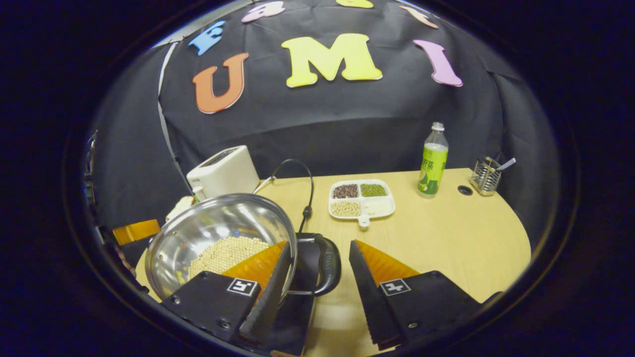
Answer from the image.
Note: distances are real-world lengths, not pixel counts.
how far the spot at [349, 220] from the spot at [274, 231]
Reply in plain English. About 7.4 in, straight-line.
checking depth order, the spot at [274, 231] or the spot at [309, 222] nearer the camera? Reply in plain English. Going with the spot at [274, 231].
What's the depth to the spot at [411, 161]? Reply in plain English. Depth: 23.1 in.
